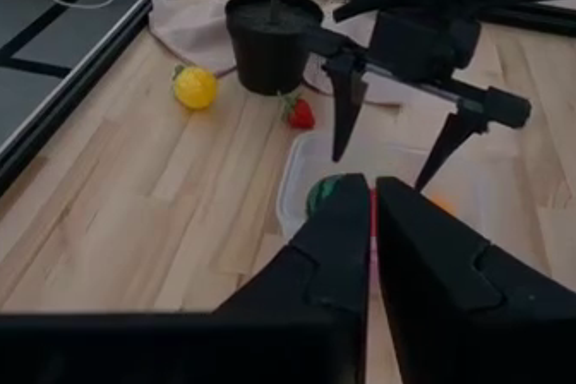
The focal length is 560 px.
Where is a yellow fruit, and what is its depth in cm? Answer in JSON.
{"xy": [194, 81], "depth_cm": 64.6}
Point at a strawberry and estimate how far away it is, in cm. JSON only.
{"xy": [297, 115], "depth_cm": 65.0}
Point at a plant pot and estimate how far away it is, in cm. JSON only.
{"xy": [268, 45], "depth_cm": 64.6}
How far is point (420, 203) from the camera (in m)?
0.091
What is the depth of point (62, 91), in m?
0.635
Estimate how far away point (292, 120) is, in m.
0.654
